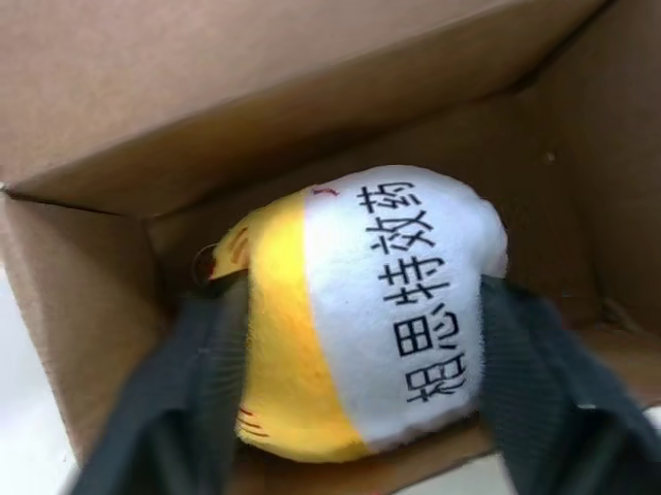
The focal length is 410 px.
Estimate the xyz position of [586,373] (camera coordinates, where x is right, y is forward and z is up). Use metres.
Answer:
(0.041, 0.064, -0.020)

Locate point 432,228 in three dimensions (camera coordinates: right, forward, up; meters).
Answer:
(0.022, 0.090, 0.005)

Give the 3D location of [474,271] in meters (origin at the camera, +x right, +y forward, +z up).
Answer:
(0.032, 0.089, -0.005)

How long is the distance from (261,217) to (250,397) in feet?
0.14

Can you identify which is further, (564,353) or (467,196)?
(467,196)

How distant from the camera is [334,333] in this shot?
84 mm

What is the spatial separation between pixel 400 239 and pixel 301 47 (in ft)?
0.14

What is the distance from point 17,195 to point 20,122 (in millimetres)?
15

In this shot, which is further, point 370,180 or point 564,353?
point 370,180

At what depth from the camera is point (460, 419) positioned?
0.310ft

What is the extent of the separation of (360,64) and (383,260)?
3.9 cm

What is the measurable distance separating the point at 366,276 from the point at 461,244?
0.02 metres

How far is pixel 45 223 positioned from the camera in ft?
0.28

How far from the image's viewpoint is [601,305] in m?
0.13

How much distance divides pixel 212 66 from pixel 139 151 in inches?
0.88

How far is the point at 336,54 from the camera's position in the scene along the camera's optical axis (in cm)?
7.4

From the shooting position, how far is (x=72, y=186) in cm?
8.6

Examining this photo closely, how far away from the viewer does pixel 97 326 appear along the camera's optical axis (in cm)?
9.4

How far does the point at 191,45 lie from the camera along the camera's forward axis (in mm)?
76

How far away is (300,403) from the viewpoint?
0.09 metres
